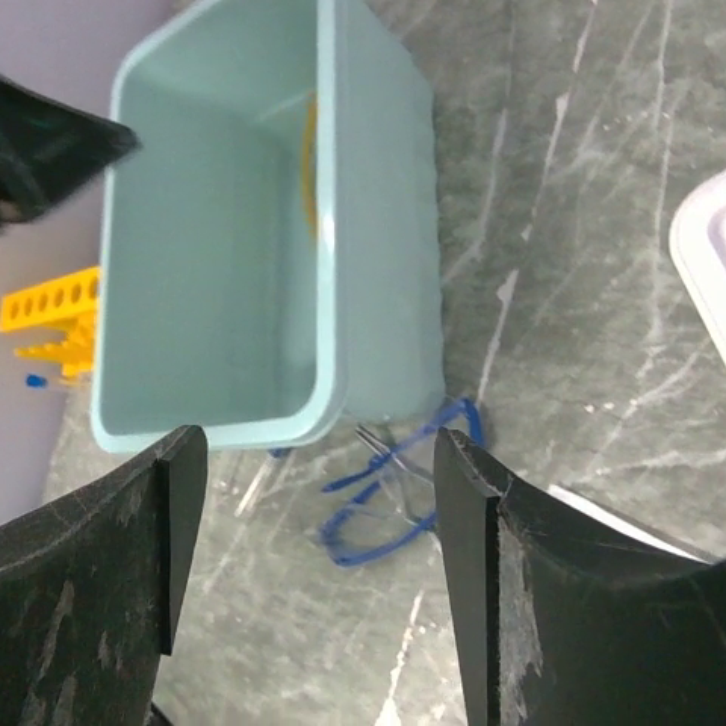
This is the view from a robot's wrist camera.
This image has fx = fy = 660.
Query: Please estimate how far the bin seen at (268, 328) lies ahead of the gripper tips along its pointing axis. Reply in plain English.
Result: To be level with the bin, the gripper must still advance 11 in.
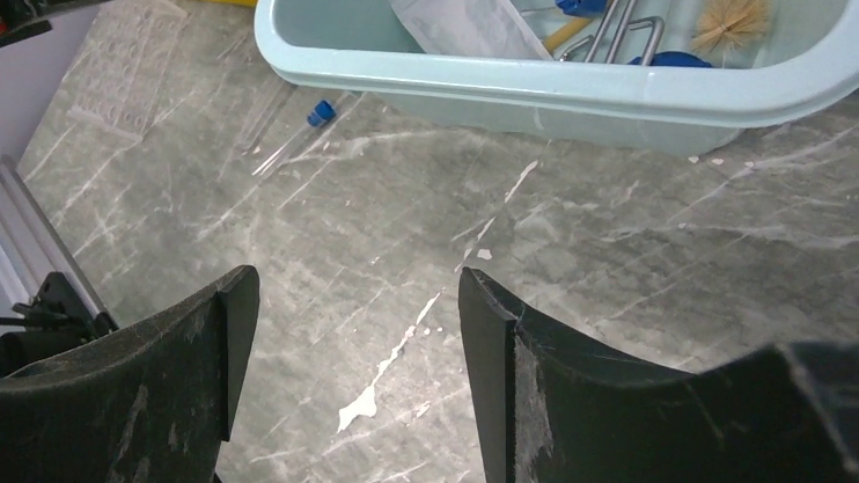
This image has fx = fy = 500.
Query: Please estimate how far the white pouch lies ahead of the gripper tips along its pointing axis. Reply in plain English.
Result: To be level with the white pouch, the gripper must still advance 8 in.
